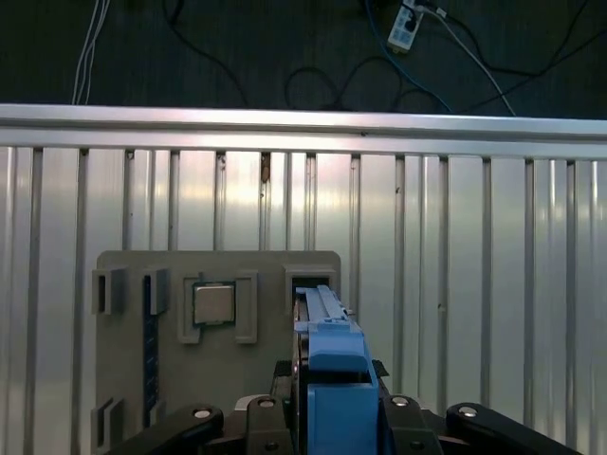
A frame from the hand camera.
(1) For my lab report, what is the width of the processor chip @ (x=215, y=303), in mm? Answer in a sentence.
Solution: From the image, the width of the processor chip @ (x=215, y=303) is estimated at 32 mm.
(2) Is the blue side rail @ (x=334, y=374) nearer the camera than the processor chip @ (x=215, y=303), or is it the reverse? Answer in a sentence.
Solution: Between the processor chip @ (x=215, y=303) and the blue side rail @ (x=334, y=374), the nearer to the camera turns out to be the blue side rail.
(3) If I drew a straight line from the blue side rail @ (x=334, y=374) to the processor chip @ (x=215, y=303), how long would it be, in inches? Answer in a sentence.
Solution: The processor chip @ (x=215, y=303) lies at a distance from the blue side rail @ (x=334, y=374) of about 8.2 in.
